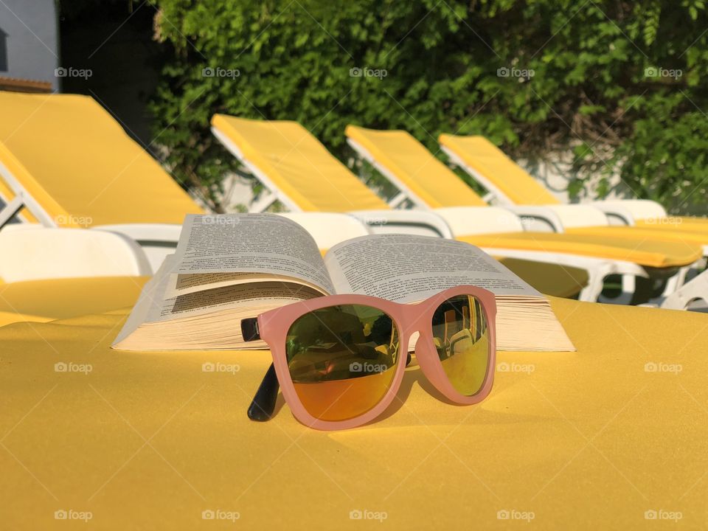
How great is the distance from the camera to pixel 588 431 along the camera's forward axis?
0.62m

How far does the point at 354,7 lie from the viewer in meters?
5.62

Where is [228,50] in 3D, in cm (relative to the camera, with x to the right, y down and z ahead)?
(-109, -187, 582)

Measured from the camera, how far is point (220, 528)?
437 millimetres

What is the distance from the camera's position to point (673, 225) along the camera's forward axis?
11.6 feet

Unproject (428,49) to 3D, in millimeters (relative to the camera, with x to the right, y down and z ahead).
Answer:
(653, -1901, 5902)

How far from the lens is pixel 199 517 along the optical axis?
447 millimetres

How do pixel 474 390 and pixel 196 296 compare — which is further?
pixel 196 296

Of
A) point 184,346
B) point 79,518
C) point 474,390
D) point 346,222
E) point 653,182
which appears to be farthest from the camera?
point 653,182

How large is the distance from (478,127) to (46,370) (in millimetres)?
5570

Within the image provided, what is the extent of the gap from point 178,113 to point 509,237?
424 cm

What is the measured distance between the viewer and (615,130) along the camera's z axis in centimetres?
585

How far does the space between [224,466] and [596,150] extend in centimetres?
590

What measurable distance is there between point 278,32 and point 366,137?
2.07m

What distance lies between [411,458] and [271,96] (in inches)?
222

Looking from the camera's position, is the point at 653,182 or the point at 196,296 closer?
the point at 196,296

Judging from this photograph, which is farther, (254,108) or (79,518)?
(254,108)

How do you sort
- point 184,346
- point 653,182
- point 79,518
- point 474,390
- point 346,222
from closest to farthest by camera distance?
point 79,518, point 474,390, point 184,346, point 346,222, point 653,182

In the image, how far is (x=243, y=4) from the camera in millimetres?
5617

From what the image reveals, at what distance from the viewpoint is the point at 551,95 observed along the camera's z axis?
574 centimetres

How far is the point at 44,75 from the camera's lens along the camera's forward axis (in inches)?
190

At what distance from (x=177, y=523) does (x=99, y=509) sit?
59 mm

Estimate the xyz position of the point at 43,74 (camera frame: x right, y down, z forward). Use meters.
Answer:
(-2.23, -1.37, 4.83)
